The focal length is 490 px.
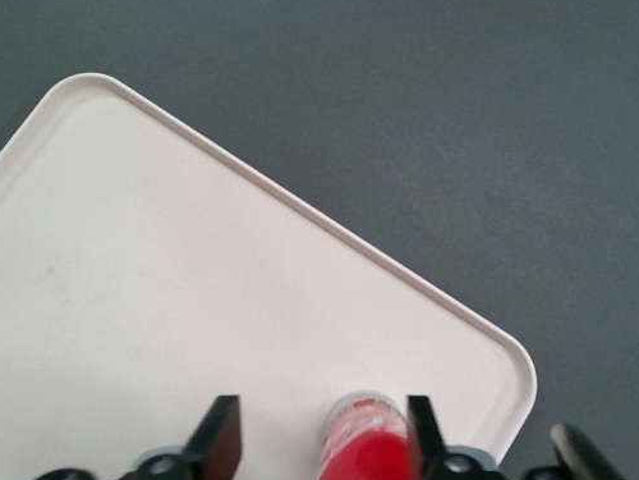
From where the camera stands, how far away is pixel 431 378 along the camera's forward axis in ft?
0.977

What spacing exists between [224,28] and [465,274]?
0.762ft

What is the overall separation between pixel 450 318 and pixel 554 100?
0.165 m

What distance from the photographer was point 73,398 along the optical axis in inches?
11.83

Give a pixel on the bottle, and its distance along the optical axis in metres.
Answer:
(366,469), 0.179 metres

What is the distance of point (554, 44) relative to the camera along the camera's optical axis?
0.335 m

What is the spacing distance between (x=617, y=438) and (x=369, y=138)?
0.245 metres

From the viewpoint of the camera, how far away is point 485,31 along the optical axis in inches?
13.29

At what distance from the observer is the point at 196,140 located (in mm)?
326

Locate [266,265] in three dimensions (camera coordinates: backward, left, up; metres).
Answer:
(-0.312, 0.033, -0.016)

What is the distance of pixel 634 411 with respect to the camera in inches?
11.49

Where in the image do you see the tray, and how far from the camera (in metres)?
(164, 312), 0.308 metres

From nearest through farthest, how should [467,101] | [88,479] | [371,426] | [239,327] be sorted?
[88,479], [371,426], [239,327], [467,101]

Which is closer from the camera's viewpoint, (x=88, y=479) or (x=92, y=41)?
(x=88, y=479)

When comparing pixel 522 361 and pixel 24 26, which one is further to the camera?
pixel 24 26

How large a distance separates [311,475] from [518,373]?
141mm

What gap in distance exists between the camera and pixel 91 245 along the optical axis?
1.037ft

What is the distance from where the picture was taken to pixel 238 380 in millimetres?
300

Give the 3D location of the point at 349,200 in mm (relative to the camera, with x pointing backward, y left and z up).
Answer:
(-320, -20, 26)
